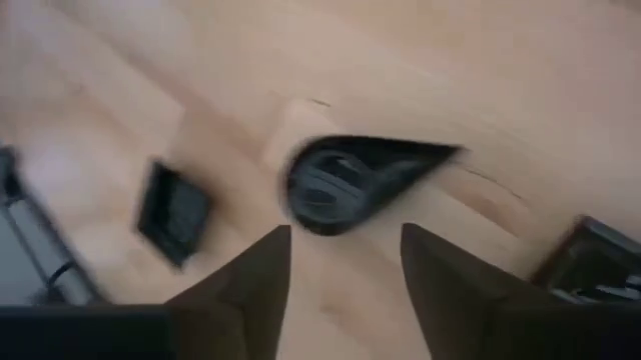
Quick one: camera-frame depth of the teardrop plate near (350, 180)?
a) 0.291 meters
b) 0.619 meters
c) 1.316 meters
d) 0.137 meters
d
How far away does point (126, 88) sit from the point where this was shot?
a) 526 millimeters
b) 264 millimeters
b
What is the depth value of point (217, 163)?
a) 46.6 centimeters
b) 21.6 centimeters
b
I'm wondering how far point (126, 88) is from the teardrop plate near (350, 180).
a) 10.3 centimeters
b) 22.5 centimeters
b
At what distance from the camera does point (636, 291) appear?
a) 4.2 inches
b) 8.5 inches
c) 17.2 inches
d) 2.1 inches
a
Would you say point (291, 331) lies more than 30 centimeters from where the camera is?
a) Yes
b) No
b
